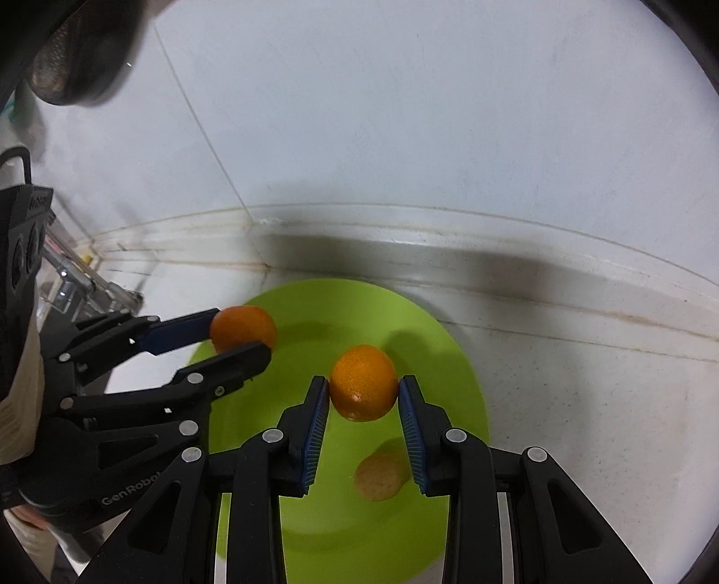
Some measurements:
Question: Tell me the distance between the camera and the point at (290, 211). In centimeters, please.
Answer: Its depth is about 19.6 centimetres.

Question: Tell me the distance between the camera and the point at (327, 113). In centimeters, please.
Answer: Its depth is about 12.0 centimetres.

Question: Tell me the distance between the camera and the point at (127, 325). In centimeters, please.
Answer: Its depth is about 11.1 centimetres.

